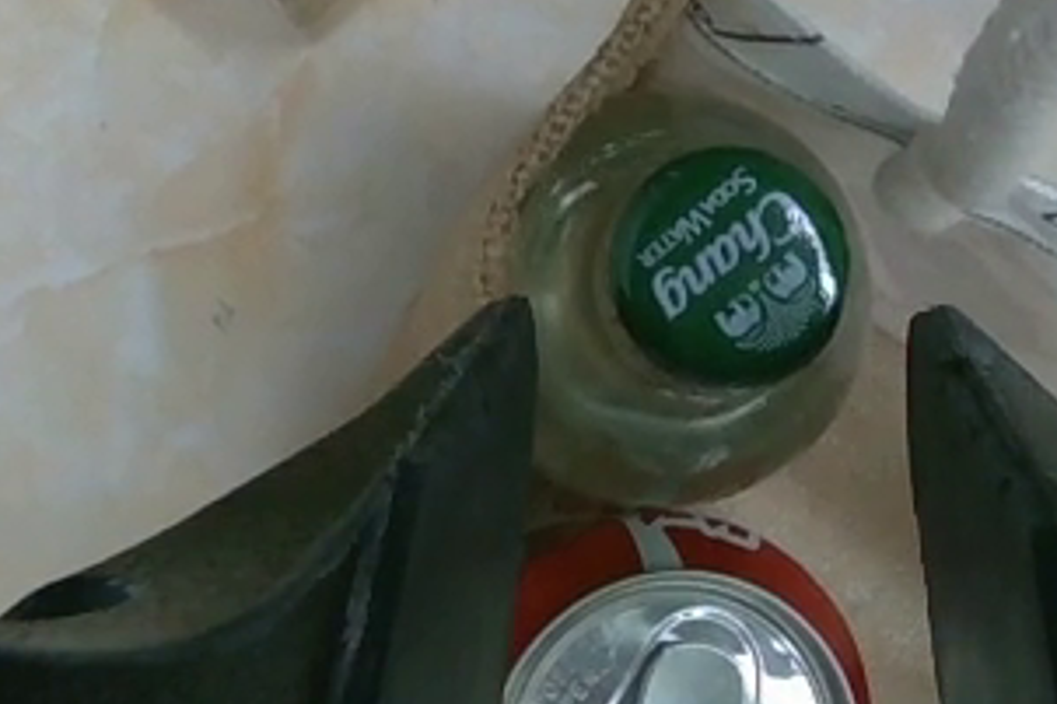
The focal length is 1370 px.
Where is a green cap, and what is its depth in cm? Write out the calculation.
Pixel: (733, 250)
Endpoints: (610, 266), (848, 266)
Span in pixels = 848 - 610 = 238 px
Real span ~ 2.6 cm
Depth = focal length * real span / span in pixels = 1370 * 2.6 / 238 = 15.0 cm
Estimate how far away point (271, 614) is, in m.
0.070
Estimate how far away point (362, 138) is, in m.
0.311
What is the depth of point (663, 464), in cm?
18.1
